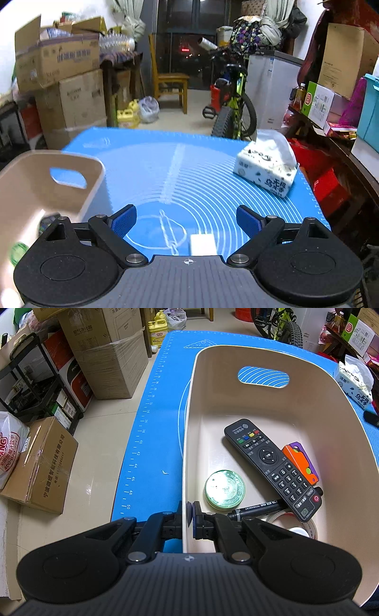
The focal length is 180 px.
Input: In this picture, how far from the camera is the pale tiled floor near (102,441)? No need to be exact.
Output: About 32 inches.
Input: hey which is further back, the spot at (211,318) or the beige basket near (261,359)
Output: The spot at (211,318).
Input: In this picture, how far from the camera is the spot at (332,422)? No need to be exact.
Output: About 7 inches.
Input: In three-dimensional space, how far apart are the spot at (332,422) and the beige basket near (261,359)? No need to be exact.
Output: About 5 inches.
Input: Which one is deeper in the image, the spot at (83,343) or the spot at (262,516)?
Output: The spot at (83,343).
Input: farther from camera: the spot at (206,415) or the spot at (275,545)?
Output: The spot at (206,415).
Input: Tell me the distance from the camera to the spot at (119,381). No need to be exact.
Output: About 32 inches.
